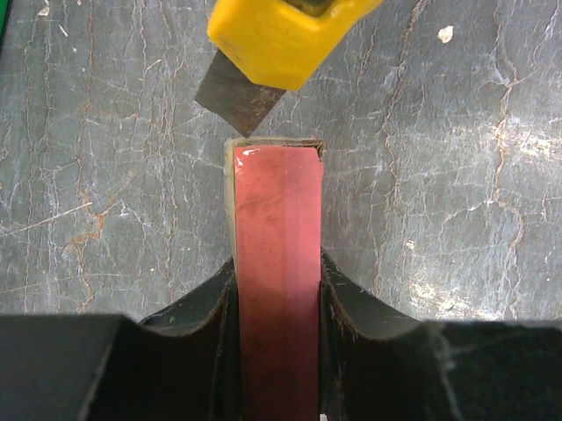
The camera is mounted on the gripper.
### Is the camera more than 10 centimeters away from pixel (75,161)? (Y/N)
Y

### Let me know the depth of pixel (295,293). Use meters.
Roughly 0.097 meters from the viewpoint.

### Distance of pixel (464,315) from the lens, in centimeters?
The camera is 16.7 centimeters from pixel (464,315).

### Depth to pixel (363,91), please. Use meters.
Looks like 0.165 meters.

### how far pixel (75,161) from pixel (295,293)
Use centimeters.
Roughly 18.3 centimeters.

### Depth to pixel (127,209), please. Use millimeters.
The depth is 206 millimeters.

